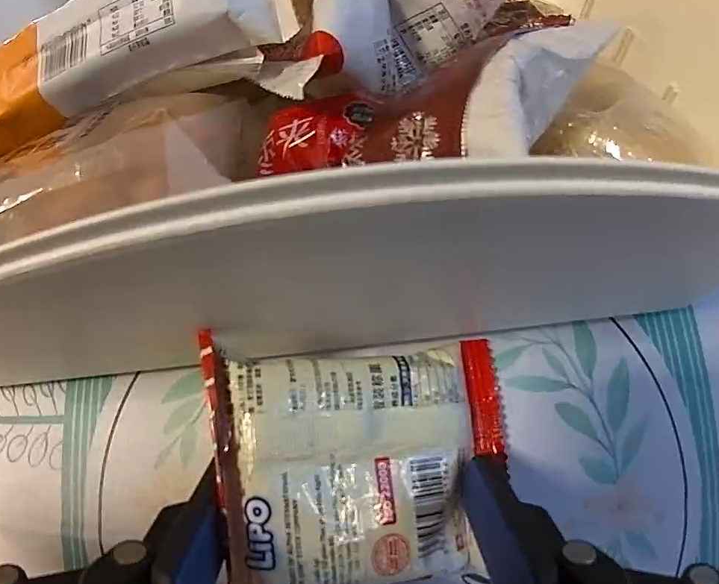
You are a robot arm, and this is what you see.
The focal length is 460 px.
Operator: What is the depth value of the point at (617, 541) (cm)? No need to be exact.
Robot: I'd say 10 centimeters.
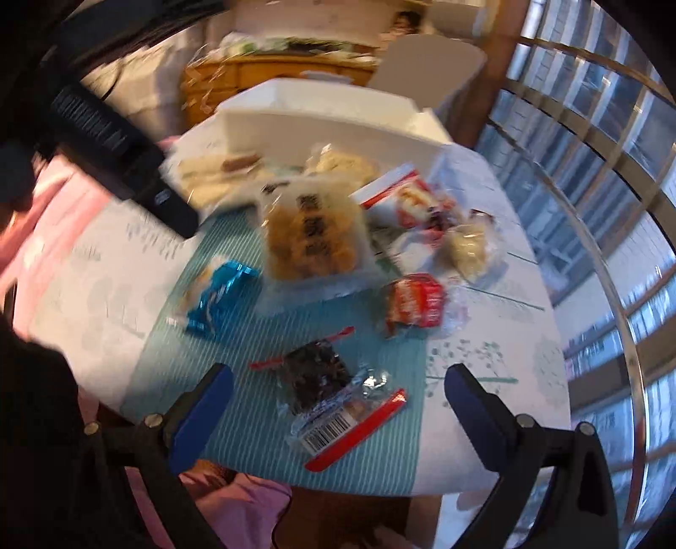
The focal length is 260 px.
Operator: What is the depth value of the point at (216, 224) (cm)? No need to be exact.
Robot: I'd say 25 centimeters.
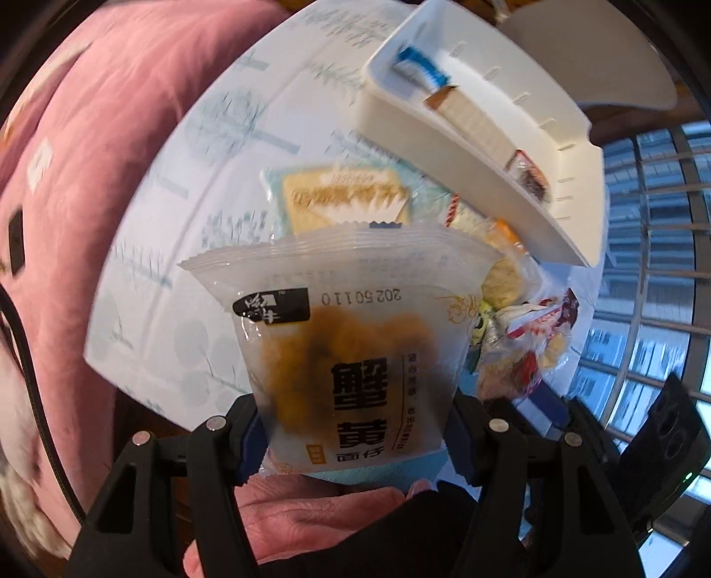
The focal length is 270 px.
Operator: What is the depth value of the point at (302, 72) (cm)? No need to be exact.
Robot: I'd say 22 centimeters.
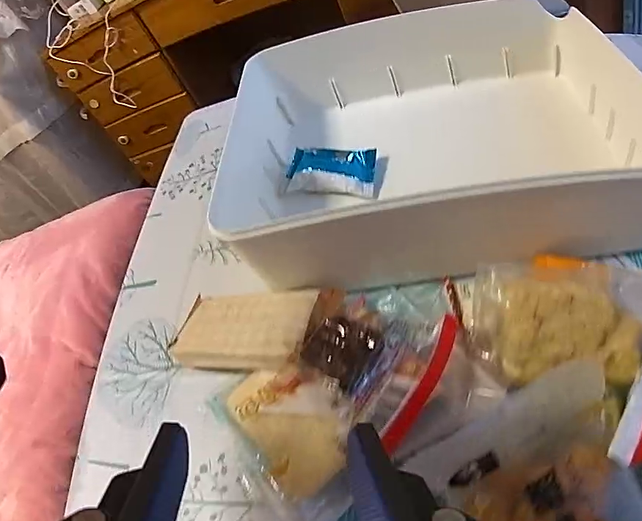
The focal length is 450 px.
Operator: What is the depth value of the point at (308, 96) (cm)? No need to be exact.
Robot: I'd say 44 centimeters.
